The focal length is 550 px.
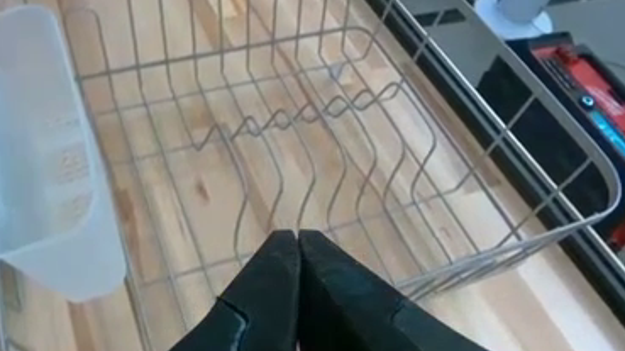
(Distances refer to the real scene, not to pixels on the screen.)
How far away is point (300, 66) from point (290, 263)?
521 millimetres

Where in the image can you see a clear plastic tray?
(41, 163)

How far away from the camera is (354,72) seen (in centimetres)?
59.9

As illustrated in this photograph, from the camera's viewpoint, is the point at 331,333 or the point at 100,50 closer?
the point at 331,333

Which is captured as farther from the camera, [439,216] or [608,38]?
[608,38]

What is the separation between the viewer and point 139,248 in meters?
0.435

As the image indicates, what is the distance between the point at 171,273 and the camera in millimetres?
427

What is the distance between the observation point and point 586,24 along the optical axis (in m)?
2.164

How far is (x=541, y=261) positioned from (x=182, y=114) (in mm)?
349

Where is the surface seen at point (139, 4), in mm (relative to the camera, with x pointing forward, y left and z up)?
(615, 200, 198)

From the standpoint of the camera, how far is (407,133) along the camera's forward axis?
556 millimetres

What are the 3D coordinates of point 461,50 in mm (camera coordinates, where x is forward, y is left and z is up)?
(1975, -517, 440)

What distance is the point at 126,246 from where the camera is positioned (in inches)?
17.05

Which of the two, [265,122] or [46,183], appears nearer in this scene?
[46,183]

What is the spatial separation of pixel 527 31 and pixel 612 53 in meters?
0.321

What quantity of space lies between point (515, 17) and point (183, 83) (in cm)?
179.8

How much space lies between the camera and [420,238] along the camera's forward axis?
0.485 metres

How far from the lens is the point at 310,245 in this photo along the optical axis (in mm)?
97
